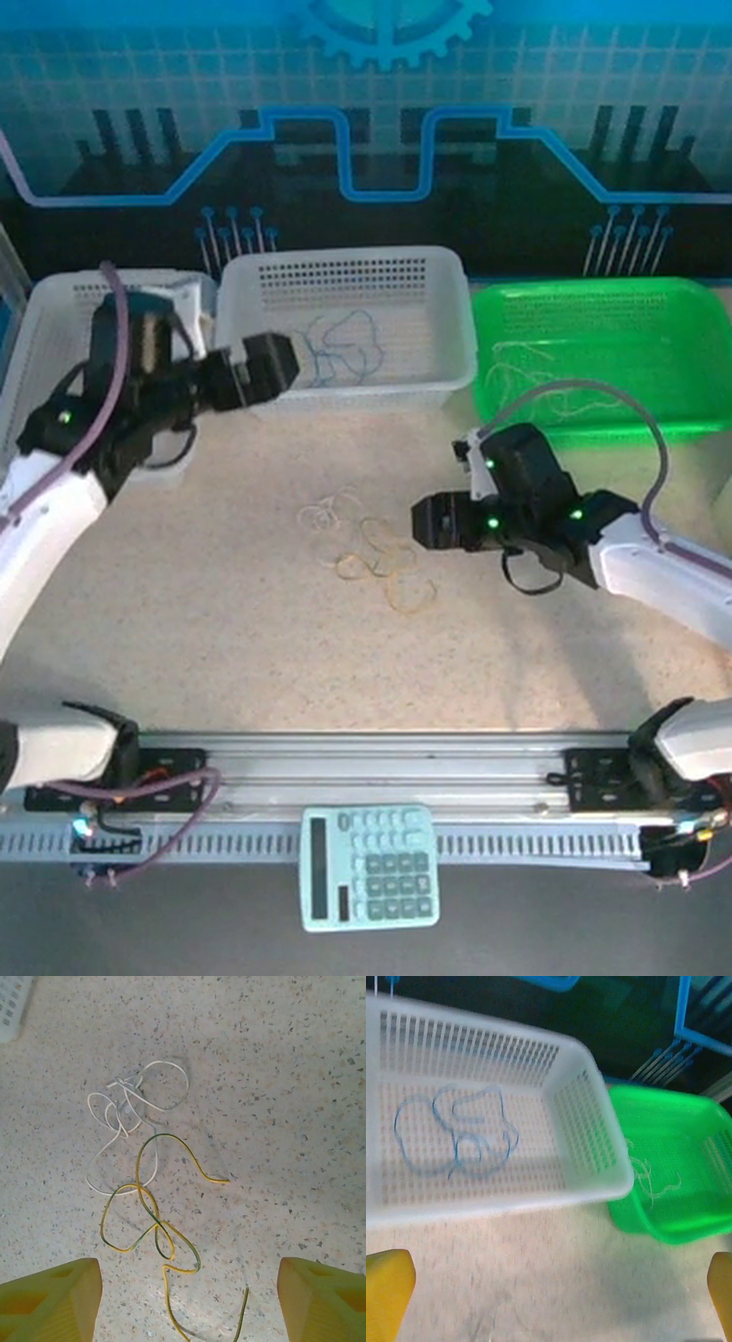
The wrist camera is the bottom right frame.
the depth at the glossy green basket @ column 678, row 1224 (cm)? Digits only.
54.2
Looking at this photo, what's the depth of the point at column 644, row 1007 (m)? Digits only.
0.512
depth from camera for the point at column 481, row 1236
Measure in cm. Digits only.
38.2
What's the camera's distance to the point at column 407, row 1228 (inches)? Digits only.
13.7
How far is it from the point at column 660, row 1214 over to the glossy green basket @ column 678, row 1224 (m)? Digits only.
0.040
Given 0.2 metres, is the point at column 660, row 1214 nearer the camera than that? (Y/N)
N
